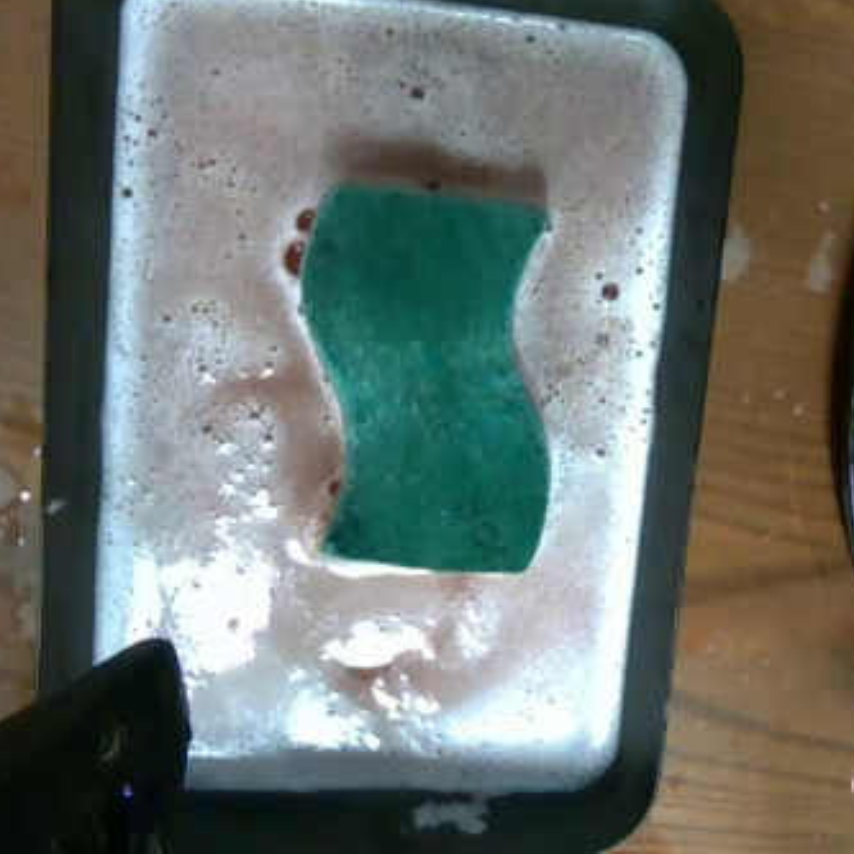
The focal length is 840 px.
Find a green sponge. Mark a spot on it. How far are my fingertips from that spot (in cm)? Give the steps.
Where the fingertips would meet: pixel (523, 689), depth: about 9.5 cm
Green sponge: pixel (416, 255), depth: about 24.3 cm
Ahead = object depth - fingertip depth = 24.3 - 9.5 = 14.8 cm
Right of the fingertips: about -3.2 cm
Down from the fingertips: about -7.4 cm
Total distance = sqrt(ahead^2 + right^2 + down^2) = sqrt(14.8^2 + (-3.2)^2 + (-7.4)^2) = 16.9 cm
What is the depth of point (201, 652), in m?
0.267
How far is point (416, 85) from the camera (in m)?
0.257
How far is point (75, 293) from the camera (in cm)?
23.5
